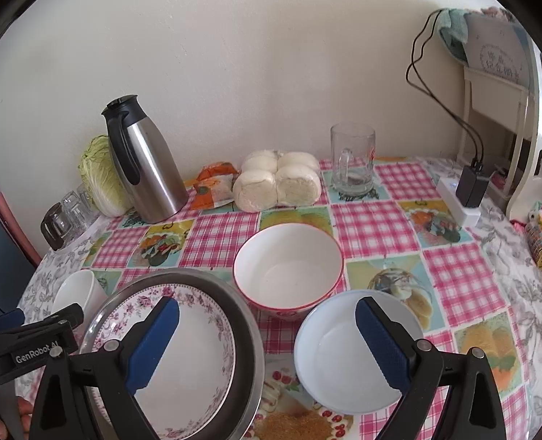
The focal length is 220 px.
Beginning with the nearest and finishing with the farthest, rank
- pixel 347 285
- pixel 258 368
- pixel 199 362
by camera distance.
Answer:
pixel 258 368
pixel 199 362
pixel 347 285

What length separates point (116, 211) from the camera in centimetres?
46.1

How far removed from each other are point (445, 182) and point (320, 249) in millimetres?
320

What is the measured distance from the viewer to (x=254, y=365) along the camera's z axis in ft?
0.479

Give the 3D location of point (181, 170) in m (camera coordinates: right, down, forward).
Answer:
(-0.249, -0.144, 0.579)

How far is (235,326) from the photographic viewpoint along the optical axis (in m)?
0.181

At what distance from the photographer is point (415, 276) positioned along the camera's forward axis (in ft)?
0.786

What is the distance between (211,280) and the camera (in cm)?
22.5

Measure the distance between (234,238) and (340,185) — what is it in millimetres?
212

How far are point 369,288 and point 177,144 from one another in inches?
21.57

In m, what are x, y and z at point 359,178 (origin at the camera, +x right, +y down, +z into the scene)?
(0.157, -0.075, 0.366)

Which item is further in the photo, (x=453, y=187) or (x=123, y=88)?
(x=123, y=88)

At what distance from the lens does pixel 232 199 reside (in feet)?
1.343

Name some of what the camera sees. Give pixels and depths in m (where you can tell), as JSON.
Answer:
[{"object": "pale round bowl", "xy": [335, 357], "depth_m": 0.168}, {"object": "red-rimmed bowl", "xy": [288, 267], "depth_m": 0.283}, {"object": "glass mug", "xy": [354, 162]}, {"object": "tray", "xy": [245, 335], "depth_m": 0.171}, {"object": "floral plate", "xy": [194, 350], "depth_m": 0.191}]

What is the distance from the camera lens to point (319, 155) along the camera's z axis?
0.545 meters

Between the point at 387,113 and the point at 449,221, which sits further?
the point at 387,113

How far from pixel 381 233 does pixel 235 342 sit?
256mm

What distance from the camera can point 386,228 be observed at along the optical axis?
12.20 inches
